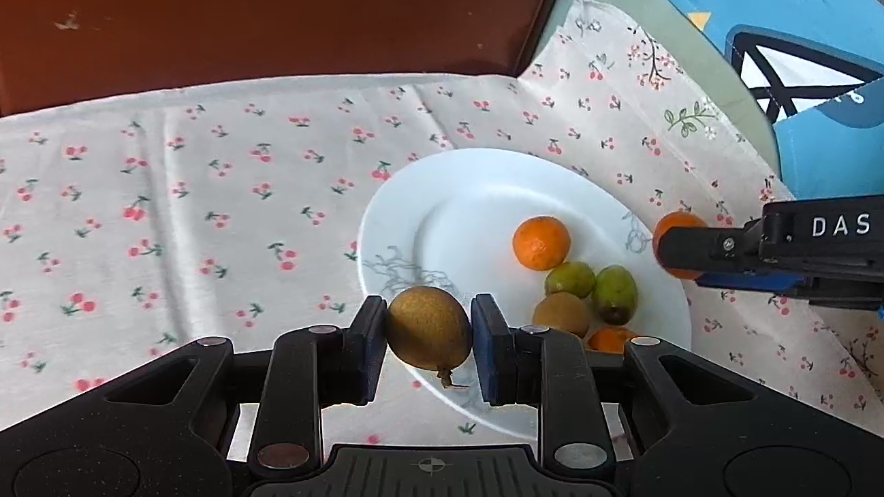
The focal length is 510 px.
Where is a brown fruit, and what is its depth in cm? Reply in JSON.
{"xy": [428, 338], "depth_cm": 13.5}
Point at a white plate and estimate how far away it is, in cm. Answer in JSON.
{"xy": [474, 192], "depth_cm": 32.5}
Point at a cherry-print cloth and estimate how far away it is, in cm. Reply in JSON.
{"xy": [92, 218], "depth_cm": 23.0}
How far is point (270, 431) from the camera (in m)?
0.066
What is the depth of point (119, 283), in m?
0.212
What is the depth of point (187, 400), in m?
0.069
